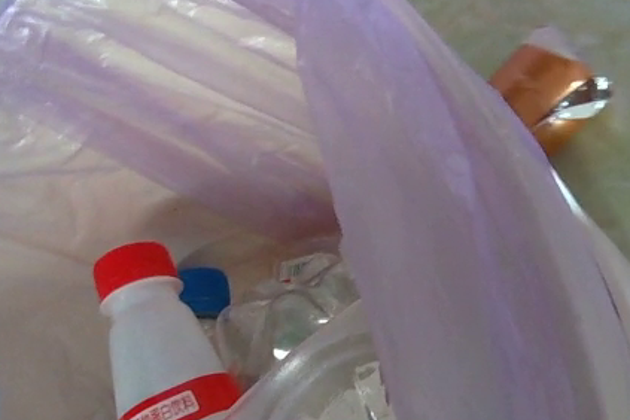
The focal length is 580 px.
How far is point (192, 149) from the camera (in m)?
0.190
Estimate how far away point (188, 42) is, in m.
0.151
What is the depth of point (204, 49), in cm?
15.4
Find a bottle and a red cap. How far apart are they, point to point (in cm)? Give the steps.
Bottle: at (175, 392), depth: about 19.1 cm
Red cap: at (128, 264), depth: about 20.8 cm
Difference in the image plane: about 4.7 cm
Depth difference = 20.8 - 19.1 = 1.7 cm
Straight-line distance = sqrt(difference in the image plane^2 + depth difference^2) = sqrt(4.7^2 + 1.7^2) = 5.0 cm
